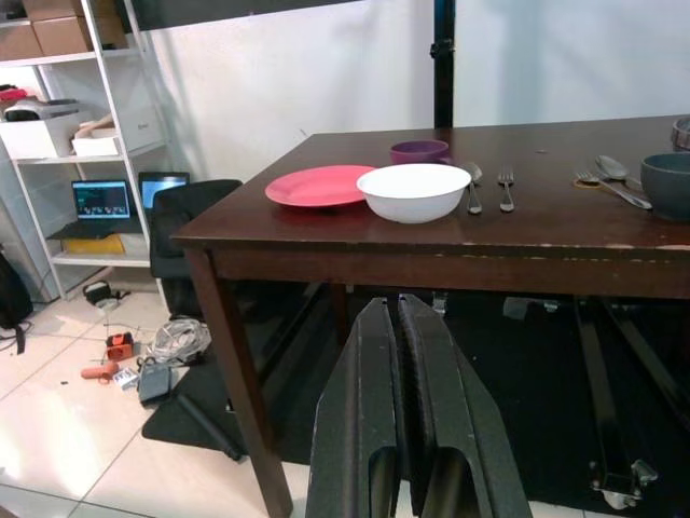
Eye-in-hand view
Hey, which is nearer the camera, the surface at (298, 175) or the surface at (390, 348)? surface at (390, 348)
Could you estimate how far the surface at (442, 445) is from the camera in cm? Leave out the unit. 6.6
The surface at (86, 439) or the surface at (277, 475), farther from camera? surface at (86, 439)
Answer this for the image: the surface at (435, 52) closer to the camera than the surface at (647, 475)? no
